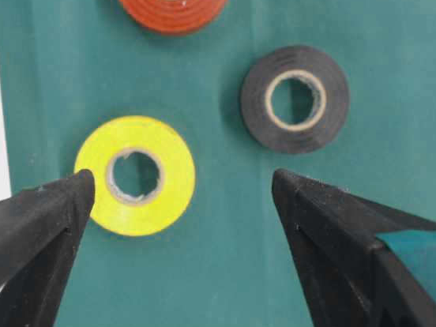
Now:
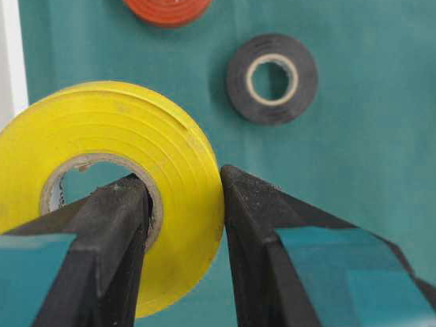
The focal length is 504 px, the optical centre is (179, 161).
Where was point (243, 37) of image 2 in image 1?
[261, 49]
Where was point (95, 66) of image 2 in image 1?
[85, 81]
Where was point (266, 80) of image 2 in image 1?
[287, 100]
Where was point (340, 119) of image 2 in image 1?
[374, 148]
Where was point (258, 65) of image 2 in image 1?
[279, 82]
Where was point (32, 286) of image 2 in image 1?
on the gripper
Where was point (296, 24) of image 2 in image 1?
[324, 35]
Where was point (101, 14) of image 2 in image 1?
[94, 19]
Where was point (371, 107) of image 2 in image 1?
[411, 135]
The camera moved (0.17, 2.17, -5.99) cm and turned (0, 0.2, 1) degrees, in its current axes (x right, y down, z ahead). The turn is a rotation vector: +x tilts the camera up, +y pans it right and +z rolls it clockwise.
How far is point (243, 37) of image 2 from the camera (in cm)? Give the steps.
Same point in image 1: (261, 49)
Lens distortion: small
With the camera's turn undone = (261, 49) rotated by (0, -0.2, -1) degrees = (257, 48)
Parallax in x = 257 - 243 = 14 px
Pixels from centre = 257 - 179 = 78 px
Depth = (focal length * move right - pixels from centre * move ahead) / parallax = (504 * 0.17 - 78 * (-5.99)) / 14 = (85.68 - (-467.22)) / 14 = 552.9 / 14 = 39.5 cm
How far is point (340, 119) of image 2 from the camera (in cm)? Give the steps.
Same point in image 1: (374, 148)
Lens distortion: small
With the camera's turn undone = (374, 148) rotated by (0, -0.2, -1) degrees = (372, 145)
Parallax in x = 372 - 340 = 32 px
Pixels from centre = 372 - 179 = 193 px
Depth = (focal length * move right - pixels from centre * move ahead) / parallax = (504 * 0.17 - 193 * (-5.99)) / 32 = (85.68 - (-1156.07)) / 32 = 1241.75 / 32 = 38.8 cm
